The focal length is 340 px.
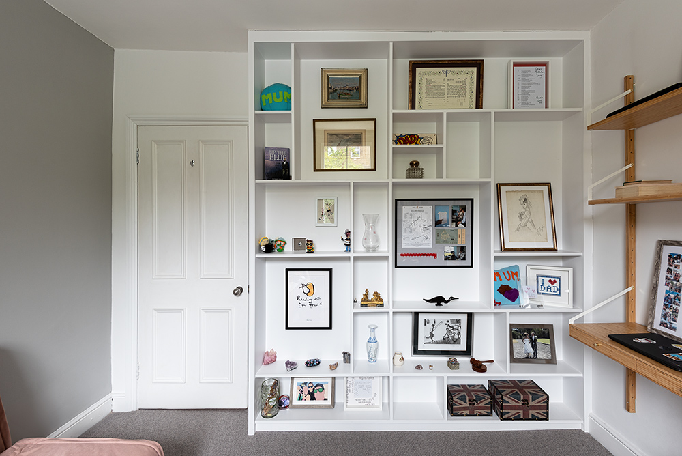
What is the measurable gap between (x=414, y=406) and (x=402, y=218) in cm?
133

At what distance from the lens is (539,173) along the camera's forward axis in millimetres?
2393

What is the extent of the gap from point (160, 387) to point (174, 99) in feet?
6.94

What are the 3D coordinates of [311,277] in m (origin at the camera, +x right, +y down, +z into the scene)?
(-0.21, 0.35, 2.41)

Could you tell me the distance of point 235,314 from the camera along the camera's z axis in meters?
2.49

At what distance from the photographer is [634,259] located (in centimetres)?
184

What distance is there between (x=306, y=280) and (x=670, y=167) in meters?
2.12

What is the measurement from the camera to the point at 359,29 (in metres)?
2.15

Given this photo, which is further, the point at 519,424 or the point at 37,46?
the point at 519,424

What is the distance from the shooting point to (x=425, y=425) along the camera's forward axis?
223 cm

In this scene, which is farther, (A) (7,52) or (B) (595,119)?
(B) (595,119)

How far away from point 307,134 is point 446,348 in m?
1.83

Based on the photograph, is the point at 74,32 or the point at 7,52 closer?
the point at 7,52

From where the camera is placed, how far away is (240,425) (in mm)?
2297

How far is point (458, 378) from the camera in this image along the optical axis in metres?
2.44

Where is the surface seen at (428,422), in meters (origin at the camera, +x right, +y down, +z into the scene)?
(0.58, 1.28, 2.22)

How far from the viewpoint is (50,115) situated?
194 cm

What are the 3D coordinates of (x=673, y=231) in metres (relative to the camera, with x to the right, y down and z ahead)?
(1.62, 0.01, 1.63)

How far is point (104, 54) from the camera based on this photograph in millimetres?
2350

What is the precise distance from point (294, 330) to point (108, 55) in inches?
92.9

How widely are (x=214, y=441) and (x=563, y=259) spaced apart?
2.65 m
